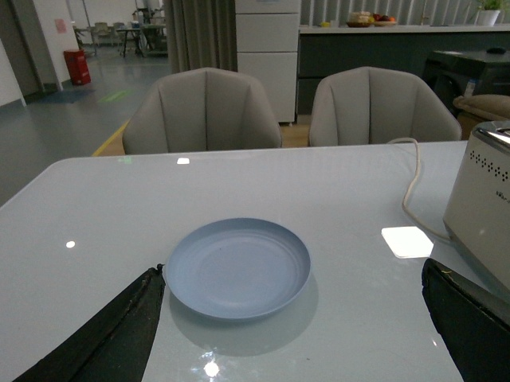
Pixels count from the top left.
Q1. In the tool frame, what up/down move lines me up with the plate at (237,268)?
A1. 24.9 centimetres down

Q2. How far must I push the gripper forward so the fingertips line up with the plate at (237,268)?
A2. about 26.5 centimetres

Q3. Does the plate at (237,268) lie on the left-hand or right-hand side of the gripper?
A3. left

